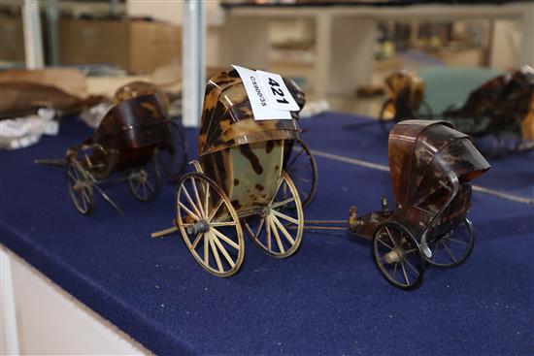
Query: The spoked wheel near (x=209, y=225) or the wheel spoke near (x=216, y=253): which one's larger?
Result: the spoked wheel
Query: From the image, estimate how long the white paper label near (x=262, y=96) really is.
Result: 0.043 metres
Query: Could a parallel gripper set to 0.17 metres close around the tortoiseshell rickshaw model near (x=238, y=182)?
Result: yep
Query: Check whether the width of the rickshaw canopy hood near (x=239, y=116) is under 0.02 metres.
Result: nope
Query: The wheel spoke near (x=216, y=253) — depth?
Result: 0.528 metres
